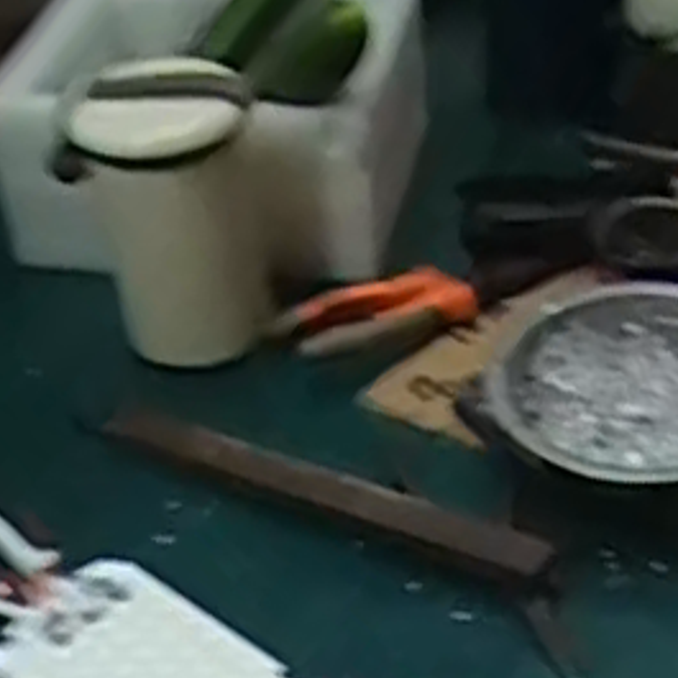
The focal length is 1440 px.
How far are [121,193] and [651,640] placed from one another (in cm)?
29.2

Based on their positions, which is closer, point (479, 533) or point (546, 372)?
point (479, 533)

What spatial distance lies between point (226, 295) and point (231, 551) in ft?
0.430

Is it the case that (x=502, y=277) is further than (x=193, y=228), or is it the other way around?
(x=502, y=277)

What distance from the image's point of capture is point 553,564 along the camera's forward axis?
1.795ft

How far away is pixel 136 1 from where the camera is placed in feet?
2.580

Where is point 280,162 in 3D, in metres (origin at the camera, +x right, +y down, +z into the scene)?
(-0.025, -0.078, 0.649)

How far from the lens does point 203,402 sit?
0.654 m

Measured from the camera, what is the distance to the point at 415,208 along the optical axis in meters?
0.776

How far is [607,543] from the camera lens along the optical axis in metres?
0.560

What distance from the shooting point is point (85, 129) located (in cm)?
62.3

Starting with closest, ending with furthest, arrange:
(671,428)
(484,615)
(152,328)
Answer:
(484,615) < (671,428) < (152,328)

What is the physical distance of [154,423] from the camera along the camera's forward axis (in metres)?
0.639

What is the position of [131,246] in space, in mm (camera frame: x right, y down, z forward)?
(-90, -40, 647)

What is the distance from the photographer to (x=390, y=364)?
66.8 cm

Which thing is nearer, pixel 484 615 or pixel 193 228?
pixel 484 615

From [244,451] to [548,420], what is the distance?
0.128 metres

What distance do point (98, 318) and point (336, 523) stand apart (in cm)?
20.3

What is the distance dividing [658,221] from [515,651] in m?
0.231

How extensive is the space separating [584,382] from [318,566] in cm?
14.3

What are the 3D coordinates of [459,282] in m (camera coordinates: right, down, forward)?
(0.058, -0.027, 0.688)

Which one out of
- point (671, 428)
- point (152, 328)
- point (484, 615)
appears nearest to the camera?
point (484, 615)

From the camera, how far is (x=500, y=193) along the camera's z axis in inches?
30.51
